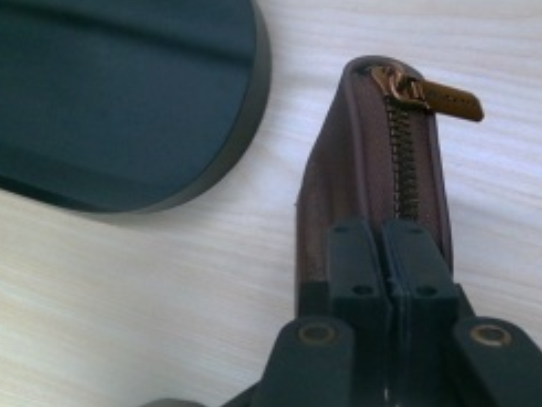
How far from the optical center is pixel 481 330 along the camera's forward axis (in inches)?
2.76

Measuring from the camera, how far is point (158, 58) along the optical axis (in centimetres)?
26.5

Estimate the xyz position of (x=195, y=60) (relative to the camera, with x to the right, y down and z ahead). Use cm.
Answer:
(-3.8, -7.4, 25.9)

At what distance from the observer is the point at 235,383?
0.250 metres

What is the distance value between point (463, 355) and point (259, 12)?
216mm

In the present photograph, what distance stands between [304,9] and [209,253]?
134 millimetres

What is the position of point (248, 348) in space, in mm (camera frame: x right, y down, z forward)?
(-11, 75, 249)

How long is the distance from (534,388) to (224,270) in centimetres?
20.6

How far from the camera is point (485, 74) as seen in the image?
0.742 feet

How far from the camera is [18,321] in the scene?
282 mm

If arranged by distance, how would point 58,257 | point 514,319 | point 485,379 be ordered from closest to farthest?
point 485,379 < point 514,319 < point 58,257

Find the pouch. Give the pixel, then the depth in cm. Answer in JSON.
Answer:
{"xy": [383, 171], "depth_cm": 13.8}

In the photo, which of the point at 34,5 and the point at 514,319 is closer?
the point at 514,319

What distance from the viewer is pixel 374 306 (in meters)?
0.079

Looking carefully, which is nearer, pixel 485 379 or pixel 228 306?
pixel 485 379

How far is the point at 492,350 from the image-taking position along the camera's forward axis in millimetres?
65

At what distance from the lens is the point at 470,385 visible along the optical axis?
6.2 centimetres

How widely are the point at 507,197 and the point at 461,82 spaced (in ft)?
0.199
